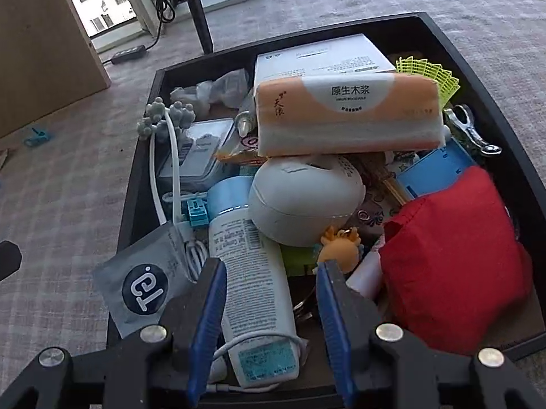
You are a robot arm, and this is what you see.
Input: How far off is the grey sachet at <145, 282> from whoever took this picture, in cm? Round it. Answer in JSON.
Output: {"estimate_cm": 23}
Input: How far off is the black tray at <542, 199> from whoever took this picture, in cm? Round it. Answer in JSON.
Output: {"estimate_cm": 19}
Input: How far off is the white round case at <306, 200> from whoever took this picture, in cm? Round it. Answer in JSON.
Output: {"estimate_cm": 19}
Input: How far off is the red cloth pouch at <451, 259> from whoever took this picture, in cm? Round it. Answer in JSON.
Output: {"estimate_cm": 17}
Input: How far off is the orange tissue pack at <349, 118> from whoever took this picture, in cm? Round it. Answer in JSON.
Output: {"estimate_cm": 19}
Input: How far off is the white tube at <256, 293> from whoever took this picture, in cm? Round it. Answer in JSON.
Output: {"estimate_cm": 20}
